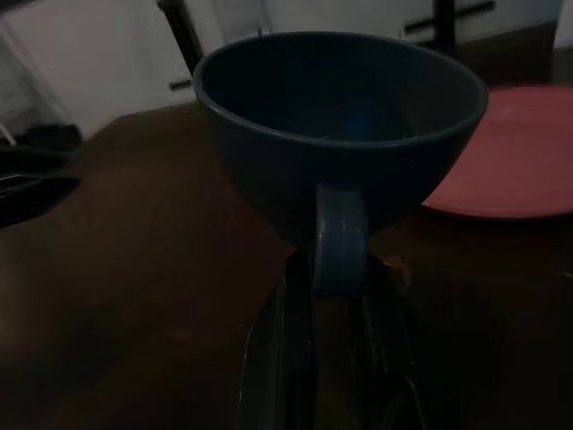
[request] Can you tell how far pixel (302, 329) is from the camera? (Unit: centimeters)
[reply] 7.2
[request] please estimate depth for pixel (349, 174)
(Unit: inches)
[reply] 3.4
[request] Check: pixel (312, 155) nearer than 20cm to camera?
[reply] Yep.
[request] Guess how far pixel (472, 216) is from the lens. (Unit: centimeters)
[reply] 26.4
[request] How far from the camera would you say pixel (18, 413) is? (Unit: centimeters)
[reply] 25.4
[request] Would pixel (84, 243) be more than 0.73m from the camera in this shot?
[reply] Nope.
